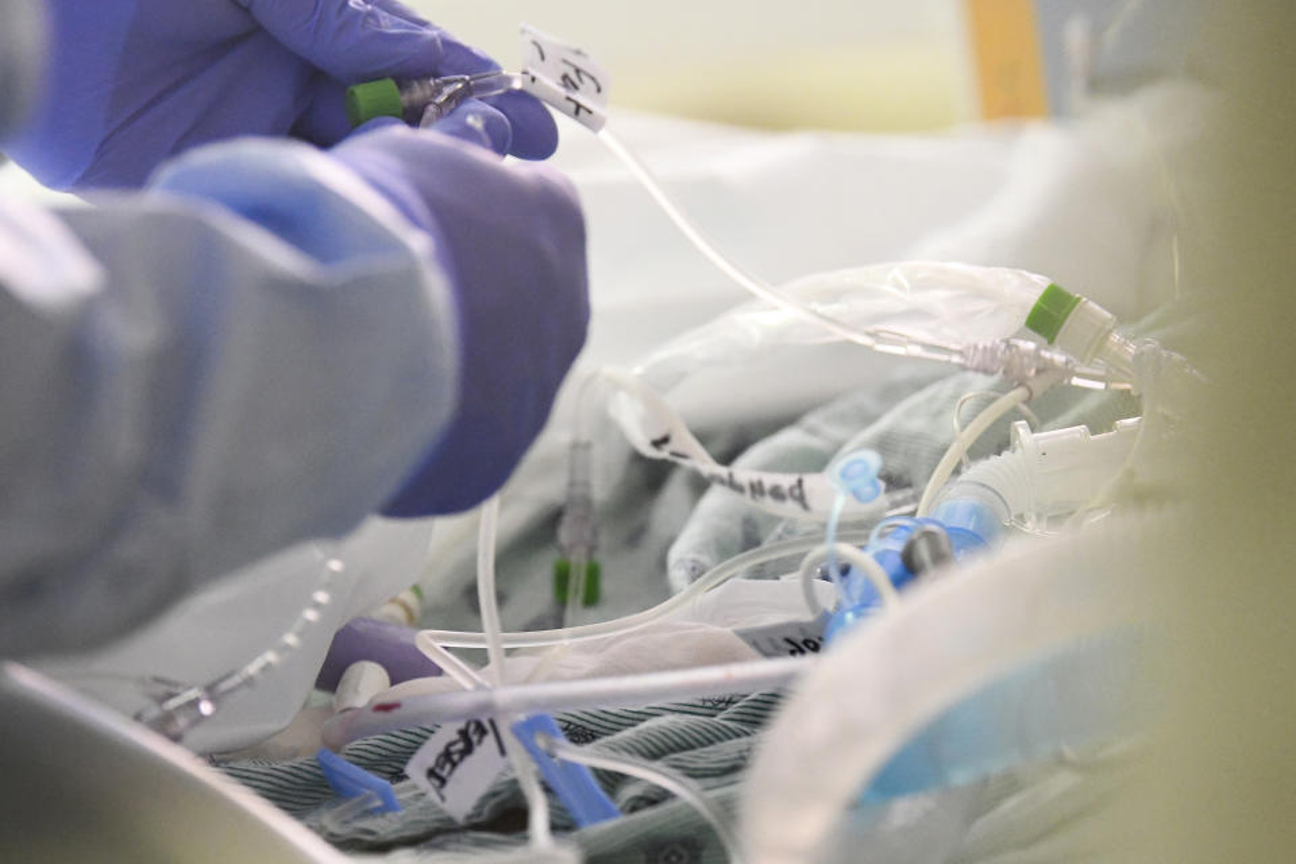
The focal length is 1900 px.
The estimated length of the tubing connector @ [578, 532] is 3.1 inches.
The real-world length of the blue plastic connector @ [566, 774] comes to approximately 1.8 inches.
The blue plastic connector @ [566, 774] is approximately 0.6 inches in width.
